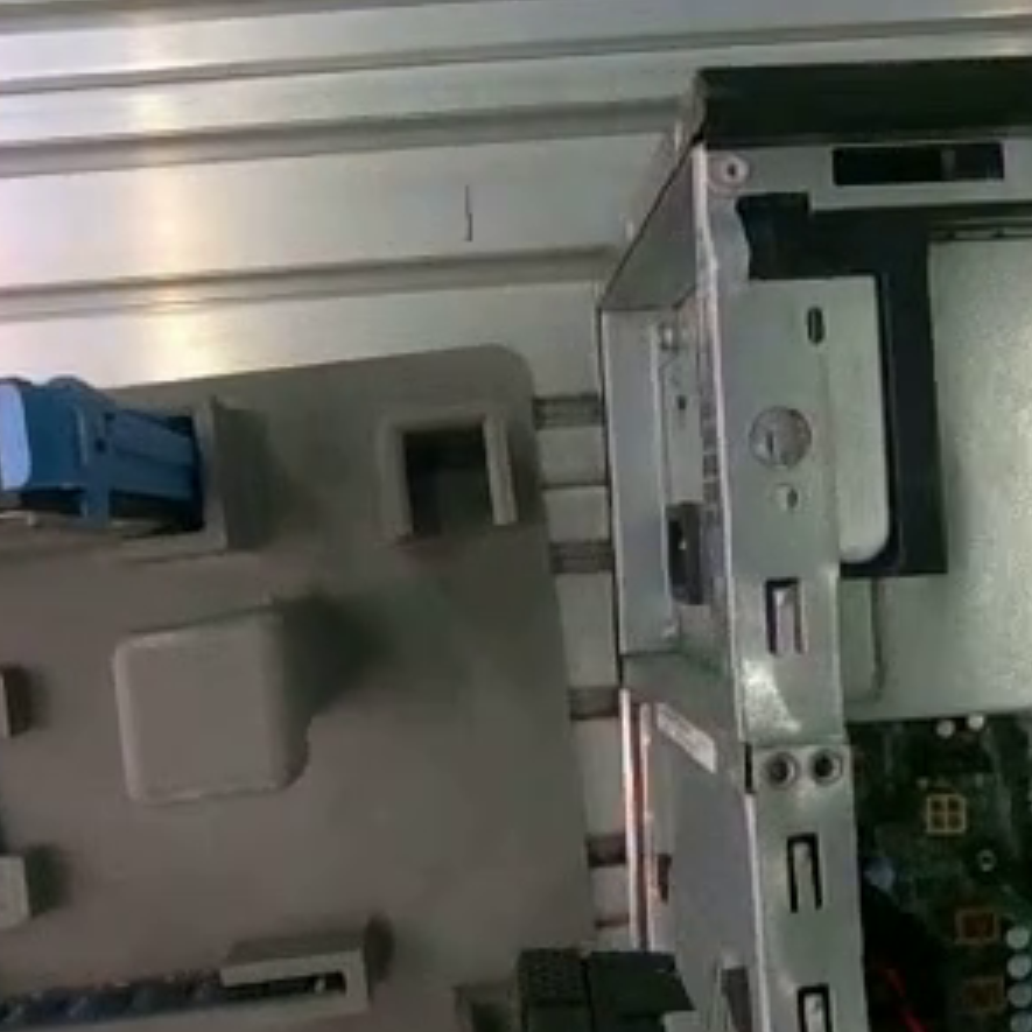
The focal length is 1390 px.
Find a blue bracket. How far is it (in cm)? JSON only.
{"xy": [68, 439], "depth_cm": 22.2}
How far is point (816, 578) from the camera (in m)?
0.208
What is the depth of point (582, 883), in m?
0.369
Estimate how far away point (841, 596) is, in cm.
21.9
